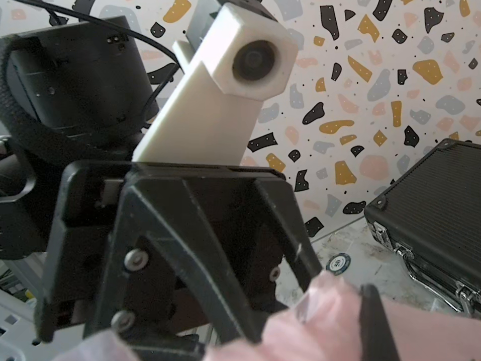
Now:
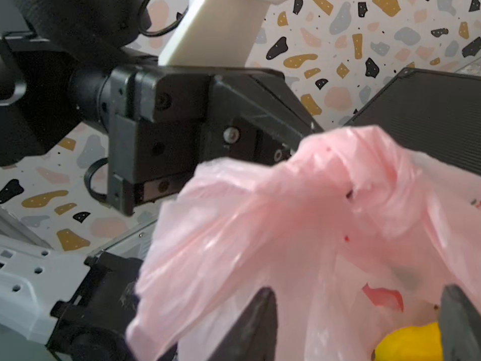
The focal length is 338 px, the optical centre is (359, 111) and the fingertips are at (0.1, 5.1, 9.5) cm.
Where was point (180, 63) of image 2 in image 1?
[151, 160]
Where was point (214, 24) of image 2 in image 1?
[191, 119]
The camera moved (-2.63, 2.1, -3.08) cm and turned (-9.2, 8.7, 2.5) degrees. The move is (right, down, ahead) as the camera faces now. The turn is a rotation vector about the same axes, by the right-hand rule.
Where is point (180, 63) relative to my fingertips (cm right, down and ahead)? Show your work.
Same point in image 1: (151, 160)
Lens distortion: small
Corrected for the turn = (151, 160) rotated by (9.2, -8.7, -2.5) degrees = (77, 119)
Disparity in x = 77 − 180 = -103 px
Pixels from centre = 77 − 359 = -282 px
Depth = (focal length × move right − pixels from centre × move ahead) ÷ disparity = (338 × (-2.63) − (-282) × (-3.08)) ÷ (-103) = (-888.94 − 868.56) ÷ (-103) = -1757.5 ÷ (-103) = 17.1 cm
Right of the camera ≈ -9.1 cm
Down from the camera ≈ -2.2 cm
Offset = (right, down, depth) − fingertips = (-9.1, -2.2, 17.1) − (0.1, 5.1, 9.5) = (-9.2, -7.3, 7.6) cm
Is that point where the fingertips would close? no
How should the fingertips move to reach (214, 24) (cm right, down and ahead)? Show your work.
Same point in image 1: (191, 119)
Lens distortion: small
Corrected for the turn = (191, 119) rotated by (9.2, -8.7, -2.5) degrees = (119, 72)
Disparity in x = 119 − 214 = -95 px
Pixels from centre = 119 − 359 = -240 px
Depth = (focal length × move right − pixels from centre × move ahead) ÷ disparity = (338 × (-2.63) − (-240) × (-3.08)) ÷ (-95) = (-888.94 − 739.2) ÷ (-95) = -1628.14 ÷ (-95) = 17.1 cm
Right of the camera ≈ -7.3 cm
Down from the camera ≈ -4.1 cm
Offset = (right, down, depth) − fingertips = (-7.3, -4.1, 17.1) − (0.1, 5.1, 9.5) = (-7.4, -9.2, 7.6) cm
Is that point where the fingertips would close? no
